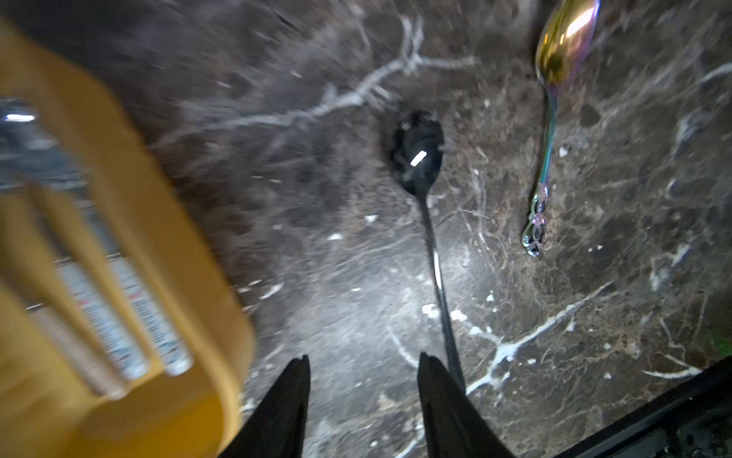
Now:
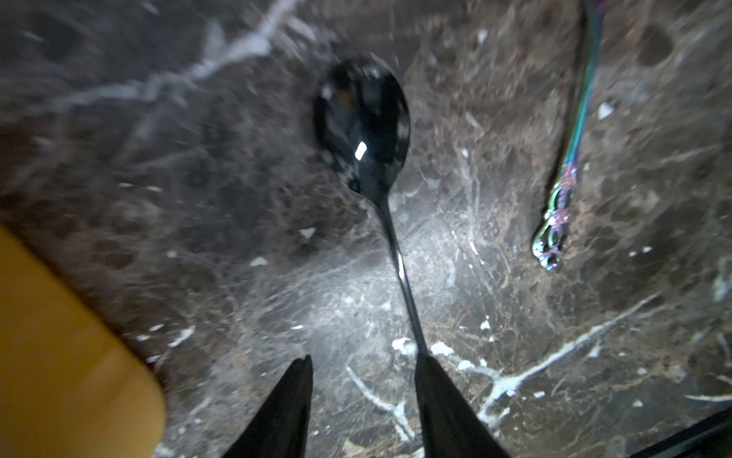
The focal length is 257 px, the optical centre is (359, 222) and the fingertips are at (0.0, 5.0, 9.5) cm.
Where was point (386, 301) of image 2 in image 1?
[420, 273]
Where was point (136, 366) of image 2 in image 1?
[237, 313]
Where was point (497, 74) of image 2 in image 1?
[496, 126]
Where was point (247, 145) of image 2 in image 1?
[339, 157]
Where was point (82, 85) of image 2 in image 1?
[246, 114]
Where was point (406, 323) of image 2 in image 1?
[433, 292]
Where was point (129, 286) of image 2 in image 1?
[243, 249]
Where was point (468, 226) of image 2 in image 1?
[478, 221]
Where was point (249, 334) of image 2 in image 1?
[320, 293]
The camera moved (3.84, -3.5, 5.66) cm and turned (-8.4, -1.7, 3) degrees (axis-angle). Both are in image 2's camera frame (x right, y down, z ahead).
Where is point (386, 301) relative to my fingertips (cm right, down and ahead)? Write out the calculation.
Match in image 1: (420, 273)
Lens distortion: small
Without the rotation = (420, 273) rotated by (8.4, 1.7, -3) degrees = (429, 232)
Disparity in y = 232 - 301 = -69 px
Pixels from centre = 232 - 222 = 10 px
Depth = (focal length * move down - pixels from centre * move ahead) / disparity = (257 * (-3.5) - 10 * 5.66) / (-69) = (-899.5 - 56.6) / (-69) = -956.1 / (-69) = 13.9 cm
Right of the camera: about 1.5 cm
Down from the camera: about 4.0 cm
From the fingertips = (right, down, depth) - fingertips = (1.5, 4.0, 13.9) - (0.0, 5.0, 9.5) = (1.5, -1.0, 4.4) cm
Between the fingers? no
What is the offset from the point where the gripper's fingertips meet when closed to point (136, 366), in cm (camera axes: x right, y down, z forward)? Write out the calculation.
Match in image 1: (237, 313)
Lens distortion: small
Without the rotation = (237, 313) rotated by (8.4, 1.7, -3) degrees = (255, 277)
Disparity in x = 255 - 136 = 119 px
Pixels from centre = 255 - 359 = -104 px
Depth = (focal length * move right - pixels from centre * move ahead) / disparity = (257 * 3.84 - (-104) * 5.66) / 119 = (986.88 - (-588.64)) / 119 = 1575.52 / 119 = 13.2 cm
Right of the camera: about -11.5 cm
Down from the camera: about 6.9 cm
From the fingertips = (right, down, depth) - fingertips = (-11.5, 6.9, 13.2) - (0.0, 5.0, 9.5) = (-11.5, 1.9, 3.7) cm
Between the fingers? no
